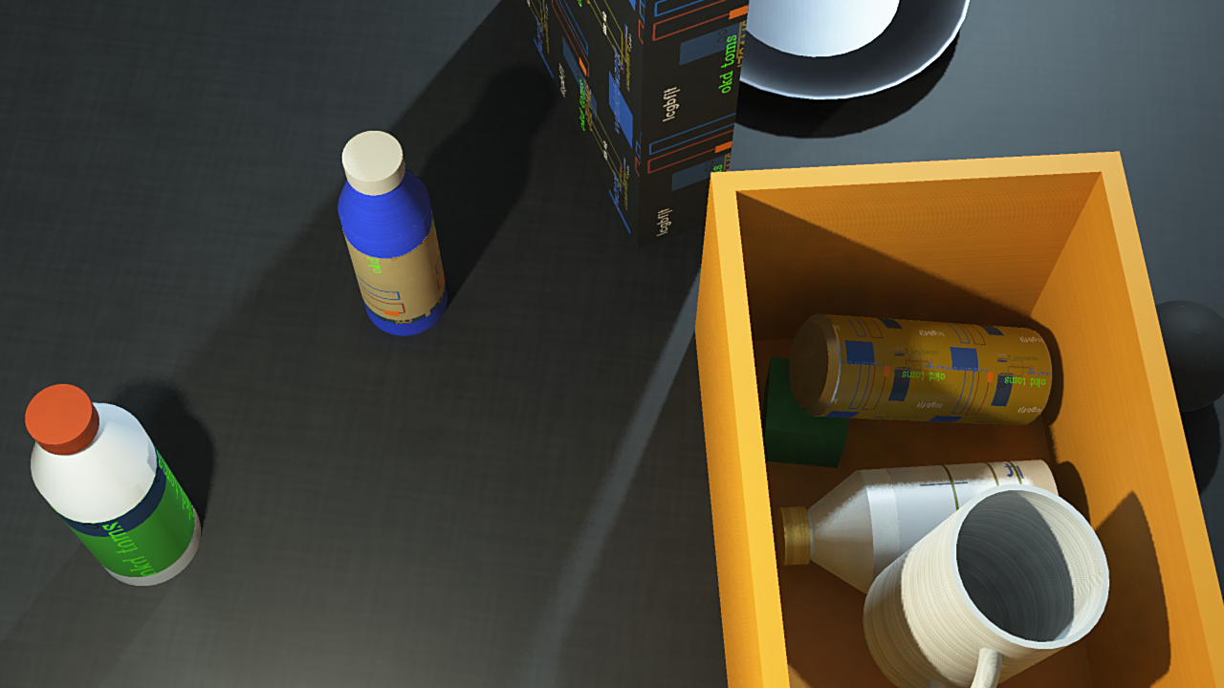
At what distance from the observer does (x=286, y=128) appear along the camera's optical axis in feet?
3.353

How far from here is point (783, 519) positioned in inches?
33.79

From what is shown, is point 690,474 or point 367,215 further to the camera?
point 690,474

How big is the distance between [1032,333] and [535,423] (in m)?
0.276

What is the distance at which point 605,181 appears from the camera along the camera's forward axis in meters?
0.999

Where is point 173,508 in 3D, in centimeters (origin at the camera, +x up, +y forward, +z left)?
(-8.4, 85.2, 22.4)

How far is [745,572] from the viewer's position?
2.454ft

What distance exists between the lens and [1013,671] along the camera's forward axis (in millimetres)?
753

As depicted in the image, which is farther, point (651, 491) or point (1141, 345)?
point (651, 491)

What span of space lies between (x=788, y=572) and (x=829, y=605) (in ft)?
0.091

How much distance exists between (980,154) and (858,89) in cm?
8.4

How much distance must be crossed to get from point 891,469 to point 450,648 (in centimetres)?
24.9

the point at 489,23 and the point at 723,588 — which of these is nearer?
the point at 723,588

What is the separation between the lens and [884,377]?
84.8cm

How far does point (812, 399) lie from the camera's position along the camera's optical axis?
856 millimetres

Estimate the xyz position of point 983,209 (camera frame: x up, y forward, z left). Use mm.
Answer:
(67, 836, -186)

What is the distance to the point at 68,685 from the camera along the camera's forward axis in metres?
0.870
